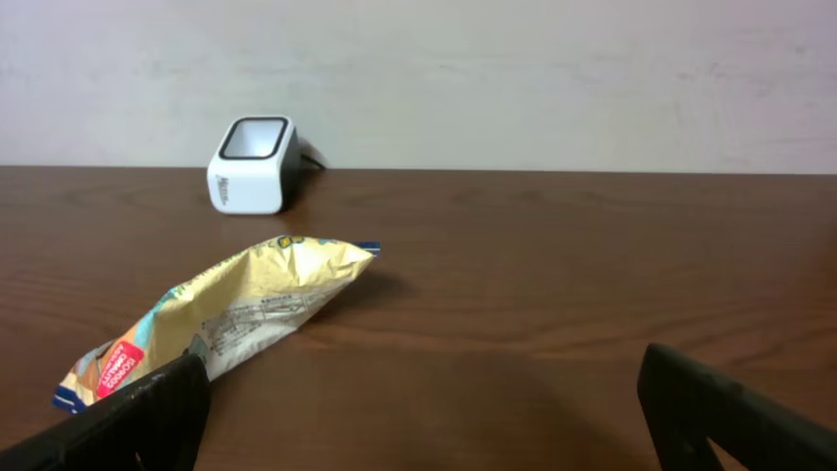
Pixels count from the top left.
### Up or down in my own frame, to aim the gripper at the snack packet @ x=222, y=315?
Go down.

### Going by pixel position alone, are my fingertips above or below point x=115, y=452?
In the camera image, the fingertips are above point x=115, y=452.

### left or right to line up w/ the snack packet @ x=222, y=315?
For the snack packet @ x=222, y=315, it's left.

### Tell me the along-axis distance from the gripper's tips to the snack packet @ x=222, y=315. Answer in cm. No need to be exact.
Around 16 cm forward.

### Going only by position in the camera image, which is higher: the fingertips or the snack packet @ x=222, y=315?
In the camera image, the snack packet @ x=222, y=315 appears higher than the fingertips.

